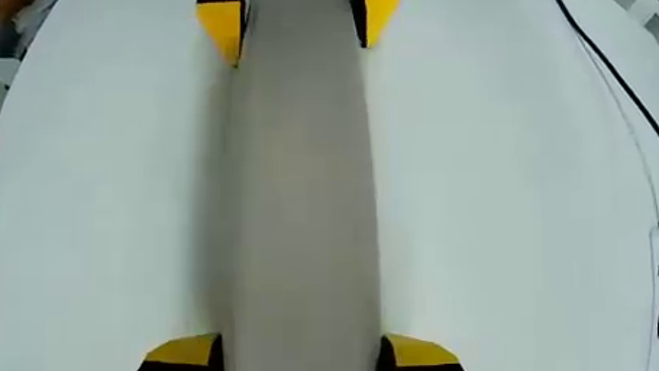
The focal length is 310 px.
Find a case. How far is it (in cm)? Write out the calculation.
Pixel: (296, 216)
Edge pixels: (226, 223), (377, 223)
Apparent size = 377 - 226 = 151 px
Actual size: about 5.3 cm
Depth = focal length * actual size / apparent size = 310 * 5.3 / 151 = 10.9 cm
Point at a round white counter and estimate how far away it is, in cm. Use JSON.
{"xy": [496, 187], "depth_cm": 12.9}
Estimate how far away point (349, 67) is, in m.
0.13
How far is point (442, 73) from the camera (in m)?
0.15
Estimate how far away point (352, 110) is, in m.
0.12
